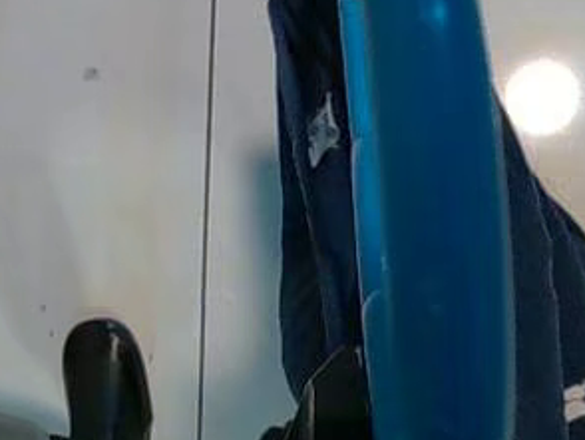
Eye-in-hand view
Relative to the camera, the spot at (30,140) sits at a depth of 69.1 centimetres.
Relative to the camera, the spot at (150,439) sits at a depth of 68.6 centimetres.
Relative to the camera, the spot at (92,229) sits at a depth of 68.3 centimetres.
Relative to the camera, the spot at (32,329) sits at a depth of 69.7 centimetres.
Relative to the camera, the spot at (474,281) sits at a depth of 6.2 centimetres.
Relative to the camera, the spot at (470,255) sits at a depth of 6.3 centimetres.
